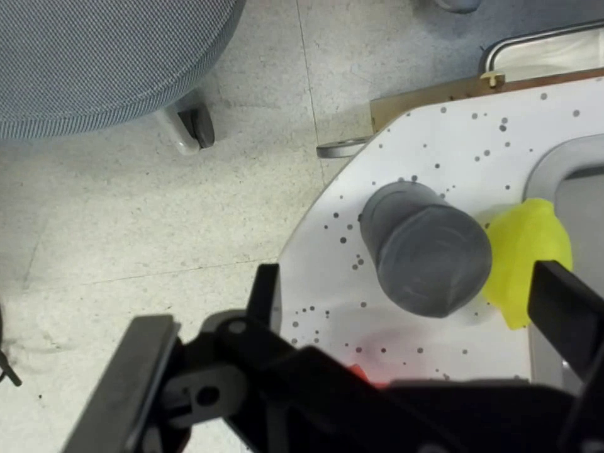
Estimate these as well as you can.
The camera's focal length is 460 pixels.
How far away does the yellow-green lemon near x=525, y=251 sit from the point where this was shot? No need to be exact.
188 millimetres
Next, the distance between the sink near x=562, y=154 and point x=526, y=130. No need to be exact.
20 millimetres
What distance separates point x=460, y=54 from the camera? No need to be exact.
705 millimetres
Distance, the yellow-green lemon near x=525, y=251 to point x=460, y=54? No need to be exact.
607 millimetres
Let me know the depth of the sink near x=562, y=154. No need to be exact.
207 millimetres
